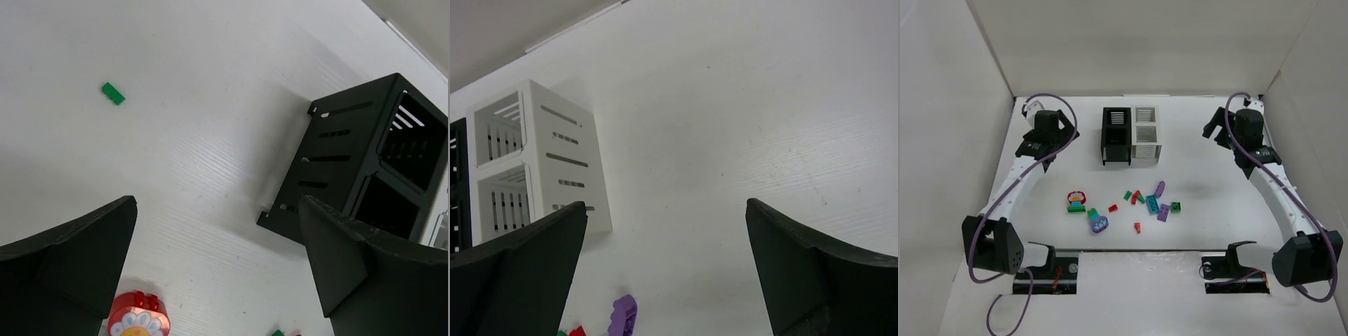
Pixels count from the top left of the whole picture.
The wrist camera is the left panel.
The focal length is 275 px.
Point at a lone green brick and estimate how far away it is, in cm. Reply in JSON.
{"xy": [113, 93], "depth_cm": 29.1}
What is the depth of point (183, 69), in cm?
32.3
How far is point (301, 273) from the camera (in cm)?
38.3
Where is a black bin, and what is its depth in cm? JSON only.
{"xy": [364, 161], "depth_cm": 24.9}
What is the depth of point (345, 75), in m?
0.405
